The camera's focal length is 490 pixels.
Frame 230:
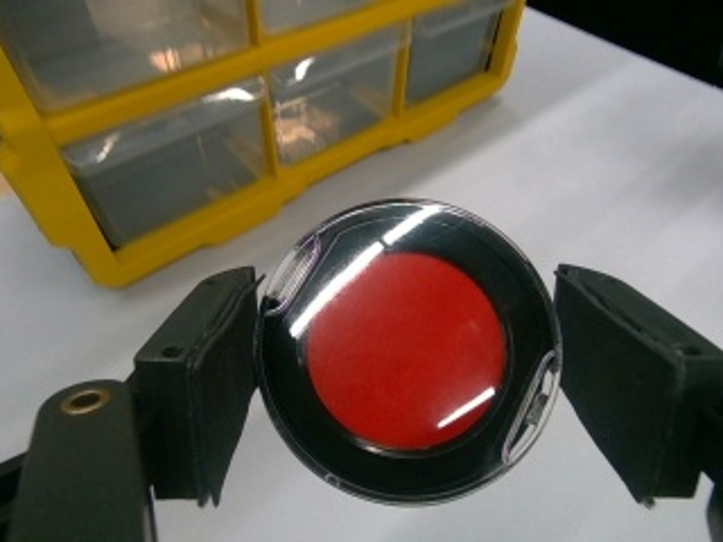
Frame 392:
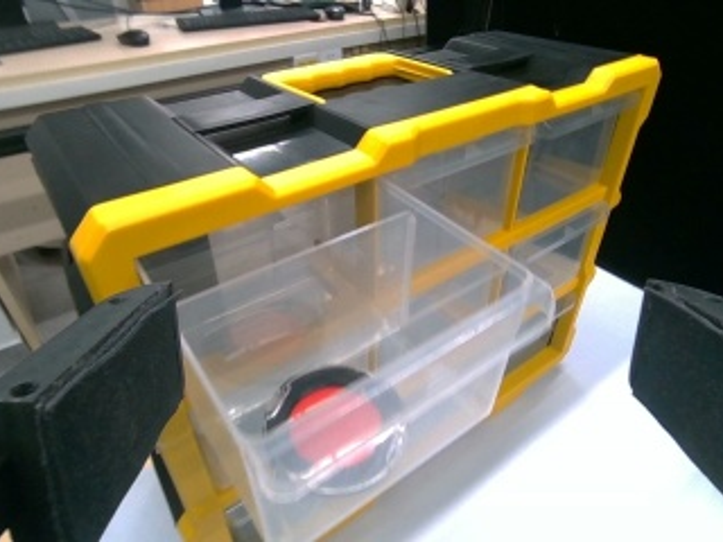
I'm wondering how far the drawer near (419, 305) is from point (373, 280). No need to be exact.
29 millimeters.

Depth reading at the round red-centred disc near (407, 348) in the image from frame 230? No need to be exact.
84 millimeters.

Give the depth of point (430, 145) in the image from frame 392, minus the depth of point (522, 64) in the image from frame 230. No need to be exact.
-268 millimeters.

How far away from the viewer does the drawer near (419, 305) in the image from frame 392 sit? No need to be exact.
243 millimeters.

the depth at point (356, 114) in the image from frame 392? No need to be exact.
257 millimeters.

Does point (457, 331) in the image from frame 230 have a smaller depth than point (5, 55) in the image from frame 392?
Yes.

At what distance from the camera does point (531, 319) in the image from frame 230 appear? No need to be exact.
86 millimeters.

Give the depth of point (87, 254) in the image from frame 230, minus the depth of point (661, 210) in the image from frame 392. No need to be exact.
-1007 millimeters.

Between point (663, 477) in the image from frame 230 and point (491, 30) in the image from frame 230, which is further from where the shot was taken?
Point (491, 30) in the image from frame 230.

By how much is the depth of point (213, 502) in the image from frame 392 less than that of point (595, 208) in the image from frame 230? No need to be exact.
103 millimeters.

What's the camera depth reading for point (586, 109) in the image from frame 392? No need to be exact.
329 millimeters.

